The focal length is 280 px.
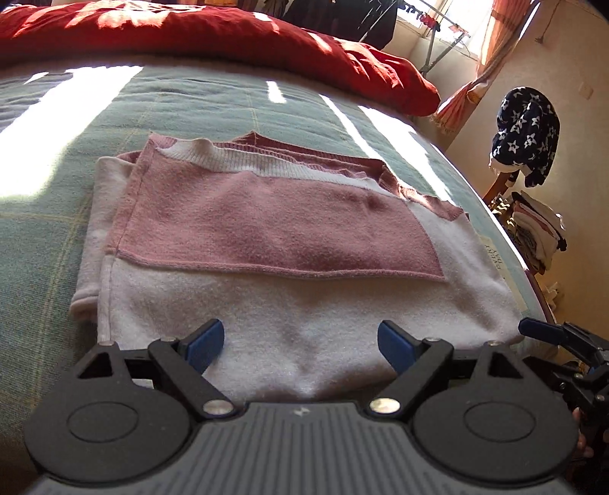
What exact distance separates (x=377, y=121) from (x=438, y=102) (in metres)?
0.421

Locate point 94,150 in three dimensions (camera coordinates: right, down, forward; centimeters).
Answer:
(-22.2, -11.4, 22.9)

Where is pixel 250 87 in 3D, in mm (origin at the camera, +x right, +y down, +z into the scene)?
(-102, -343, 492)

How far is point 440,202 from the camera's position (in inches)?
15.91

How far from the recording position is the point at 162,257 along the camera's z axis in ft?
0.548

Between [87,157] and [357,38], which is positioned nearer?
[87,157]

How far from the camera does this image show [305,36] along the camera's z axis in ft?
2.089

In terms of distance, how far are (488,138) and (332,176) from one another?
175.0cm

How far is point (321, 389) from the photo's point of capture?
0.528 feet

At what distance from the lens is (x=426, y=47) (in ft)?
6.136

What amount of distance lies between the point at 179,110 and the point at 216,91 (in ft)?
0.422

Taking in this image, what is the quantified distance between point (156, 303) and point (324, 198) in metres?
0.179

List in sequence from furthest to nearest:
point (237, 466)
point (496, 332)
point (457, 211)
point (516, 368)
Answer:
point (457, 211) > point (496, 332) > point (516, 368) > point (237, 466)

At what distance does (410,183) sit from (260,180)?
0.289 m

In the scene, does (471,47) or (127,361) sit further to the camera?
(471,47)

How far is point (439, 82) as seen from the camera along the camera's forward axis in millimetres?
1829

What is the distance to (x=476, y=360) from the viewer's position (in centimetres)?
8.1

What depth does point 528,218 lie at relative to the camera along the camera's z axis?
832 mm

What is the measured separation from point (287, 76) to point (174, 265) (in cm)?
66.8

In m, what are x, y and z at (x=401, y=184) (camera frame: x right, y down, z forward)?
(0.143, -0.104, 0.379)

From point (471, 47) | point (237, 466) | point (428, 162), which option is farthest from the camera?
point (471, 47)

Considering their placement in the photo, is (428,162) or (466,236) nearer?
(466,236)

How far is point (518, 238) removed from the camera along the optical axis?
83.9cm
